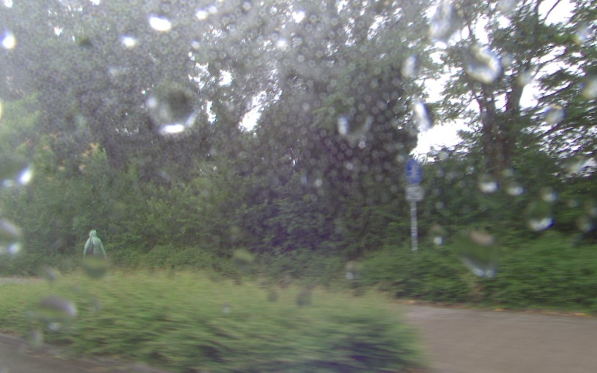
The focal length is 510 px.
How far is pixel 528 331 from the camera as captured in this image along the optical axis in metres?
7.52

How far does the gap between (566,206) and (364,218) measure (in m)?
4.87

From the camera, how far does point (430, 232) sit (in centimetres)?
1216

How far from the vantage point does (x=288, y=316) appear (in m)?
5.37

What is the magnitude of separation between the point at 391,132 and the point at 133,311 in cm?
1160

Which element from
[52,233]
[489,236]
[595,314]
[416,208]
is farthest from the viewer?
[52,233]

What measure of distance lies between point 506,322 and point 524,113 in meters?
6.23

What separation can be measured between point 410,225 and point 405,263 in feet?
3.75

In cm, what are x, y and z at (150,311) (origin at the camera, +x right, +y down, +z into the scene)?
(-186, 151, 633)

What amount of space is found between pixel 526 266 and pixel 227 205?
8557 mm

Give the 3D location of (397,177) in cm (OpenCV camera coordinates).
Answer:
(258, -21, 1361)

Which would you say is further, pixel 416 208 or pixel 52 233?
pixel 52 233

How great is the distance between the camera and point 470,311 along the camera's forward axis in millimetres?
9517

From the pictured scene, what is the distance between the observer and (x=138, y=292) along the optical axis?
689cm

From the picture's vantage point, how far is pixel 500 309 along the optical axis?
952cm

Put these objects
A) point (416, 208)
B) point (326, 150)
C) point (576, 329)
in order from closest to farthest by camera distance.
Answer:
point (576, 329)
point (416, 208)
point (326, 150)

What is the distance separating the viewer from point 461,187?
500 inches

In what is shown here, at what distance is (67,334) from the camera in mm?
7096

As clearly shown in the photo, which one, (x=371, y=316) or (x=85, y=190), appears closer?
(x=371, y=316)

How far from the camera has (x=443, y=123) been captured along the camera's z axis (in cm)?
2123

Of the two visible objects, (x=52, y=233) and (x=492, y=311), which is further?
(x=52, y=233)

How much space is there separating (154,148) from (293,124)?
60.0 ft

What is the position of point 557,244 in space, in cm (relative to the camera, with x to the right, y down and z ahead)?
(482, 105, 955)
